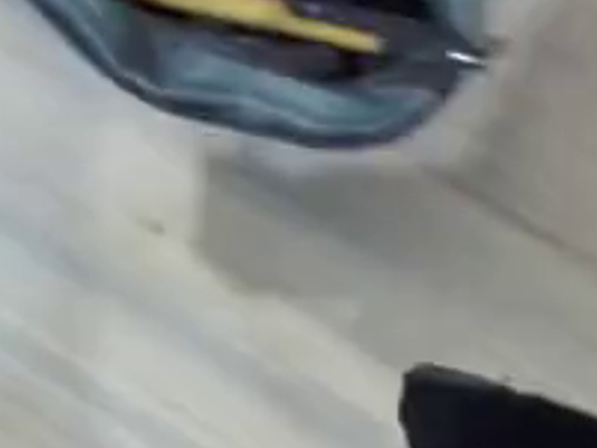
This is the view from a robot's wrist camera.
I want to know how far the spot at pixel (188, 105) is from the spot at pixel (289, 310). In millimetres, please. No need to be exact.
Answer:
Roughly 130 mm in a straight line.
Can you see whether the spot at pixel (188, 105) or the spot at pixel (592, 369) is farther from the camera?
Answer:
The spot at pixel (592, 369) is more distant.
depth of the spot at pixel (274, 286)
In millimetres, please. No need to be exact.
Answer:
The camera is 430 mm from the spot at pixel (274, 286).
